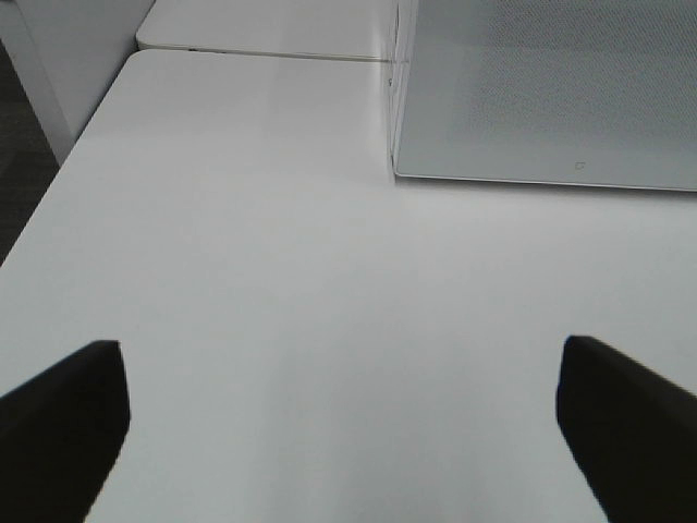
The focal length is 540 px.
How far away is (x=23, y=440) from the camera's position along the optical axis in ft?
0.274

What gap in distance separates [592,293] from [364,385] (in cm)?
20.2

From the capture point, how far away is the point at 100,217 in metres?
0.487

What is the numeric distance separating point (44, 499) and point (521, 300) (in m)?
0.389

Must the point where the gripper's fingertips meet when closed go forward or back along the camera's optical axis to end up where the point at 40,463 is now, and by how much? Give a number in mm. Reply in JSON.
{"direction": "back", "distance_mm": 32}

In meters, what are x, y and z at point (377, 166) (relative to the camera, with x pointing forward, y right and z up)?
(0.536, 0.031, 0.071)

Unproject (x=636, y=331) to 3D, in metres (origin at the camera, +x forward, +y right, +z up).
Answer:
(0.411, 0.220, -0.071)

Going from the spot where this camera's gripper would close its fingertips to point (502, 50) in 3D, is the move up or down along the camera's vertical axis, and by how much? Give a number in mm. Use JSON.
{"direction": "up", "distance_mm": 171}

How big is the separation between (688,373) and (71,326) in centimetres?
45.5

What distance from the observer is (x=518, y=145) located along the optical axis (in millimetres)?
471

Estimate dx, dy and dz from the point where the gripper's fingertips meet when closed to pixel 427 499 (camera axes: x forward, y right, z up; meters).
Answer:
(0.210, 0.049, -0.128)

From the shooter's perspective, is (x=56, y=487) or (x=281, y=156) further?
(x=281, y=156)

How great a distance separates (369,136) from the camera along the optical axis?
0.567 meters

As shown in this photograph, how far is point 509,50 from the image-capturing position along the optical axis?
15.84 inches

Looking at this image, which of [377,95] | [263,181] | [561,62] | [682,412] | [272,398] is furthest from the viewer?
[377,95]

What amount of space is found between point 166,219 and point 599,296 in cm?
37.4

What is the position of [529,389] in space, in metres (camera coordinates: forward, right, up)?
(0.380, 0.129, -0.107)

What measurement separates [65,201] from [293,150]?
21.8 cm

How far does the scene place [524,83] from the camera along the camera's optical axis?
16.70 inches

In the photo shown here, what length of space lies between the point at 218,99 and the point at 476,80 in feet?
1.024

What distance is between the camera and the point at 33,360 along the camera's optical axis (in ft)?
1.283

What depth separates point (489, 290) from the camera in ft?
1.429

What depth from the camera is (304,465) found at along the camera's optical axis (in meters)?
0.343

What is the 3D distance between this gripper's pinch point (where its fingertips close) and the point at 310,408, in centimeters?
26.3

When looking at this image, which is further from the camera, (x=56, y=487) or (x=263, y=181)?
(x=263, y=181)

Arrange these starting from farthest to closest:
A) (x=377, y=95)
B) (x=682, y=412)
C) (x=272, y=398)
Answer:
(x=377, y=95) → (x=272, y=398) → (x=682, y=412)

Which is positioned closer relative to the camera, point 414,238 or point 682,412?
point 682,412
